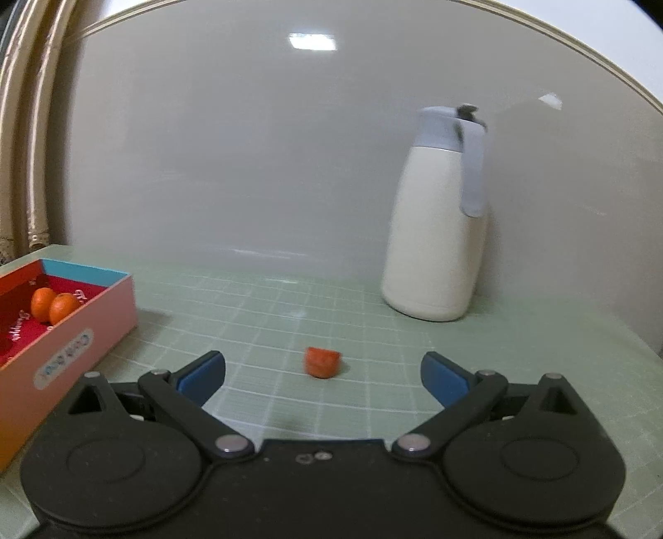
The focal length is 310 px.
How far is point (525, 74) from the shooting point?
35.6 centimetres

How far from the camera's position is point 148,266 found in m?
0.445

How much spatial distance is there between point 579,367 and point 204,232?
0.607 metres

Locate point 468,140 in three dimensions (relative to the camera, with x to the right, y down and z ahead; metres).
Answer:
(0.146, -0.143, 0.267)

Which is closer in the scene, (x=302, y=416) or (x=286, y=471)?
(x=286, y=471)

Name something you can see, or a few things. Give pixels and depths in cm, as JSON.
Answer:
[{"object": "box", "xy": [89, 328], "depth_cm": 20.1}, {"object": "small red-orange fruit", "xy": [322, 362], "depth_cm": 24.3}]

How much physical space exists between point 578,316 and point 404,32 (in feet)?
1.886

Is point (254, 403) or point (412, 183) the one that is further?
point (412, 183)

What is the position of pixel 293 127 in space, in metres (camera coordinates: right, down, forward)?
(-0.047, -0.240, 0.440)

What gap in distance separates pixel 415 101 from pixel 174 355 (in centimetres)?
46.8

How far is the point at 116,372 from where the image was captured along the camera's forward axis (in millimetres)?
211

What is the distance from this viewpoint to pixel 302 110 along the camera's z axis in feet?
1.412

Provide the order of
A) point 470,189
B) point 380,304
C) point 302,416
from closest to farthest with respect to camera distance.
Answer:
1. point 302,416
2. point 470,189
3. point 380,304

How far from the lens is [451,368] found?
10.7 centimetres

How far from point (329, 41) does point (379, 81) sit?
0.361ft

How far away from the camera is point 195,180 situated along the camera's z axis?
19.00 inches

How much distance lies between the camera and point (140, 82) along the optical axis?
16.95 inches

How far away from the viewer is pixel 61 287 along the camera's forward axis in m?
0.274
